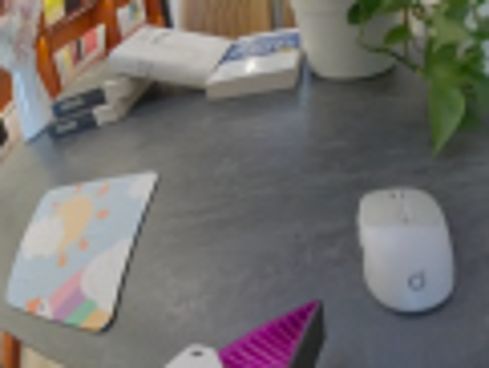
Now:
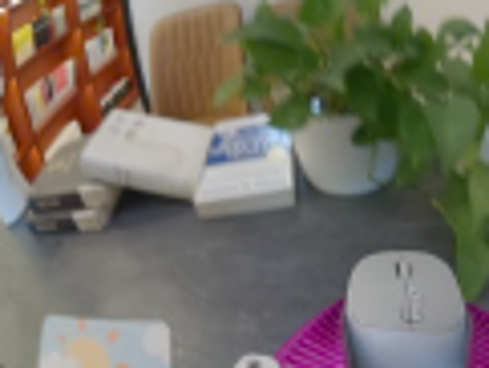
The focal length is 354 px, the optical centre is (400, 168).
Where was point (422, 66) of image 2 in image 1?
out of view
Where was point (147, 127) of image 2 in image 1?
[173, 37]
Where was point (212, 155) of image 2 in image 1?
[228, 56]
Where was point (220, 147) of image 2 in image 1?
[237, 51]
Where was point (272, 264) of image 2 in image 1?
[264, 125]
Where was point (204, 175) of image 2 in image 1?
[218, 68]
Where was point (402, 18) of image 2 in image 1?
out of view
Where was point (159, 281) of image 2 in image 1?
[160, 145]
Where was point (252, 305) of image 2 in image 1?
[238, 153]
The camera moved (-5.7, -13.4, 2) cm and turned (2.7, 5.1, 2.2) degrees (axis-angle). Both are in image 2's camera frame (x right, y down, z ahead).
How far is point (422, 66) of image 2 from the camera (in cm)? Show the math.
Match in image 1: out of view, so can't triangulate
Depth ≈ 31.7 cm
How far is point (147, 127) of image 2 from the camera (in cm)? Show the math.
Match in image 1: (173, 37)
Lens distortion: too large to triangulate
Depth ≈ 46.3 cm
